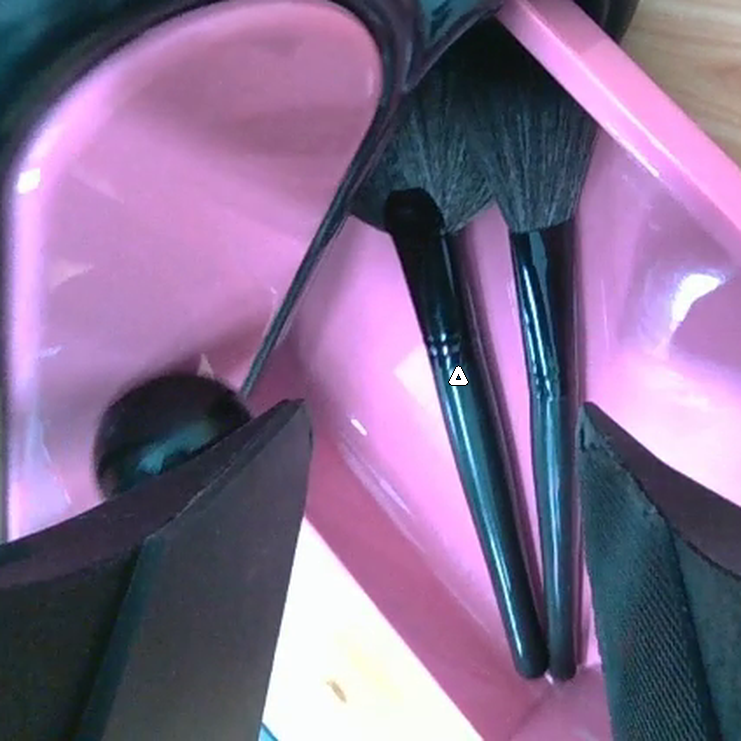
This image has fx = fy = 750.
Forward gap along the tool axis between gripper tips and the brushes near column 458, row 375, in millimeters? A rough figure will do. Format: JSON {"answer_mm": 30}
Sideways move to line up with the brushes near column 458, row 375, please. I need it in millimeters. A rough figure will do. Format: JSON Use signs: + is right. {"right_mm": 4}
